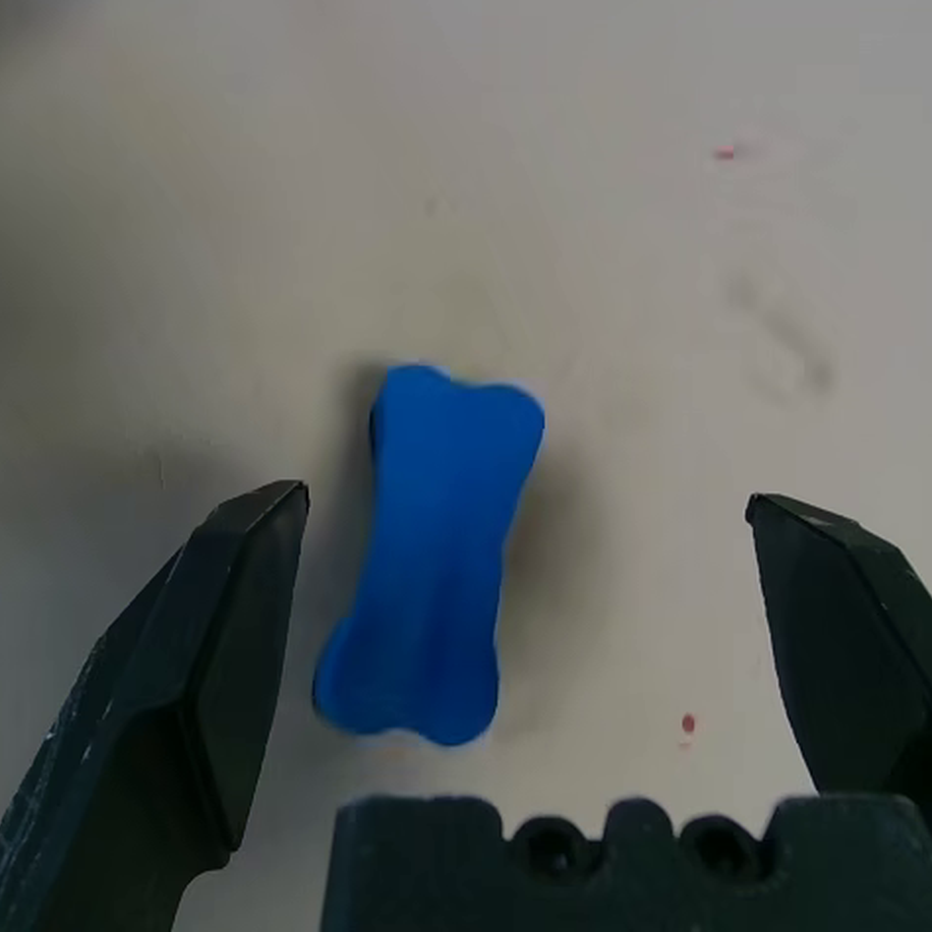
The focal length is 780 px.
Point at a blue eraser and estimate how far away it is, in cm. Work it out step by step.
Location: (409, 661)
Edge pixels: (398, 727), (471, 383)
Apparent span = sqrt((471 - 398)^2 + (727 - 383)^2) = 352 px
True span: about 5.5 cm
Distance = focal length * true span / apparent span = 780 * 5.5 / 352 = 12.2 cm
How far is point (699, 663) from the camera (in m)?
0.139
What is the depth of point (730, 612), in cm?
14.3
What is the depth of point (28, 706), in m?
0.121
